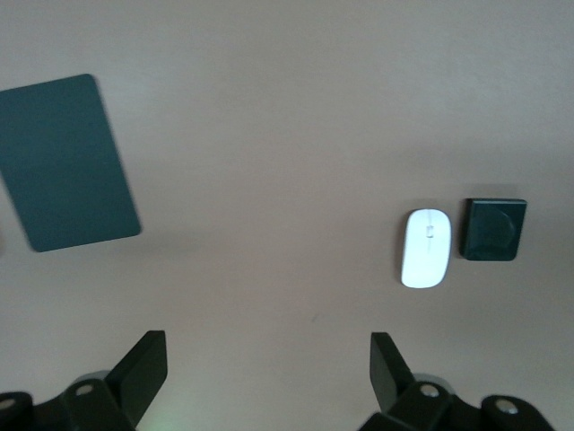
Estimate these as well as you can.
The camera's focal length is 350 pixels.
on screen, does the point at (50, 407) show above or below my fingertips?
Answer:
Below.
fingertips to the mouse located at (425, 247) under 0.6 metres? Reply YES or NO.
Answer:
YES.
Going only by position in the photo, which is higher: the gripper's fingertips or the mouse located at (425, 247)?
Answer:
The mouse located at (425, 247).
